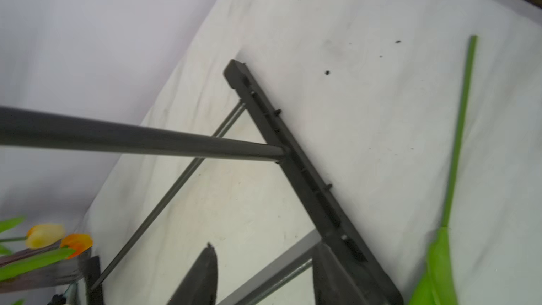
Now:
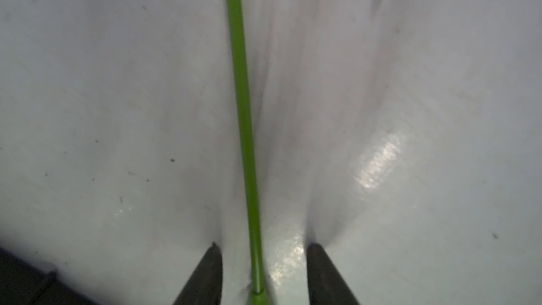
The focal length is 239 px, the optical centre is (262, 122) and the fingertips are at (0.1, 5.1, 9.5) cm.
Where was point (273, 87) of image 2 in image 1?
[477, 127]
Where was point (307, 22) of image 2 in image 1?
[502, 103]
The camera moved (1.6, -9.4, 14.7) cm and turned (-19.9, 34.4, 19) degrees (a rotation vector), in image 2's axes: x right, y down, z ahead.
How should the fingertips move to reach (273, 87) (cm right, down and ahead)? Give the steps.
Same point in image 1: (477, 127)
Lens distortion: small
Without the rotation = (477, 127) rotated by (19.9, -34.4, -19) degrees = (283, 12)
Parallax in y = 12 - 87 = -75 px
Pixels from centre = 12 - 122 = -110 px
Depth = (focal length * move down - pixels from centre * move ahead) / parallax = (239 * (-9.4) - (-110) * 14.7) / (-75) = (-2246.6 - (-1617)) / (-75) = -629.6 / (-75) = 8.4 cm
Right of the camera = (x - centre x) * depth / focal length = (273 - 262) * 8.4 / 239 = 0.4 cm
Down from the camera = (y - centre y) * depth / focal length = (87 - 122) * 8.4 / 239 = -1.2 cm
Offset = (right, down, depth) - fingertips = (0.4, -1.2, 8.4) - (0.1, 5.1, 9.5) = (0.3, -6.3, -1.1) cm
Is that point where the fingertips would close? no
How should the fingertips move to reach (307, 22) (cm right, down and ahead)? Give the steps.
Same point in image 1: (502, 103)
Lens distortion: small
Without the rotation = (502, 103) rotated by (19.9, -34.4, -19) degrees = (294, -12)
Parallax in y = -12 - 22 = -34 px
Pixels from centre = -12 - 122 = -134 px
Depth = (focal length * move down - pixels from centre * move ahead) / parallax = (239 * (-9.4) - (-134) * 14.7) / (-34) = (-2246.6 - (-1969.8)) / (-34) = -276.8 / (-34) = 8.1 cm
Right of the camera ~ 1.5 cm
Down from the camera ~ -3.1 cm
Offset = (right, down, depth) - fingertips = (1.5, -3.1, 8.1) - (0.1, 5.1, 9.5) = (1.4, -8.2, -1.4) cm
Is that point where the fingertips would close? no
